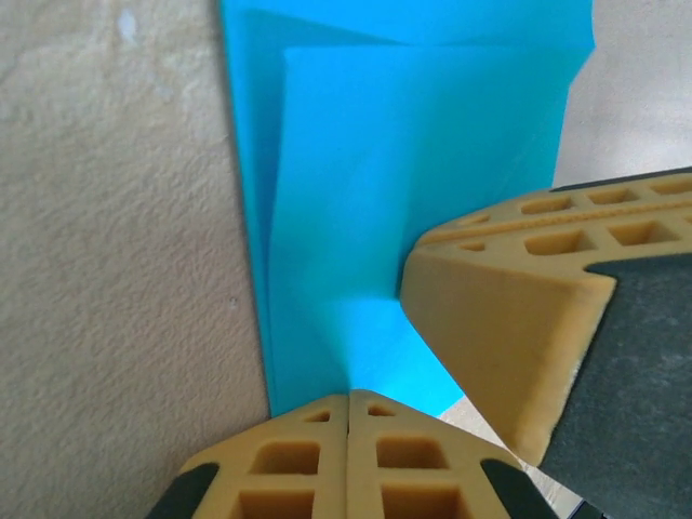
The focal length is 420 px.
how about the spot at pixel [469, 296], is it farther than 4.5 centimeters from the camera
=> yes
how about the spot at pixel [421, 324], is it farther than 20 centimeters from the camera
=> no
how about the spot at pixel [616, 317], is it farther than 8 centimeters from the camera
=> no
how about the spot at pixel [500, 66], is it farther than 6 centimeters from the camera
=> yes
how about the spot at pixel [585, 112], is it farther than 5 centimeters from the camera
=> yes
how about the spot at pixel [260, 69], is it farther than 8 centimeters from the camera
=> no
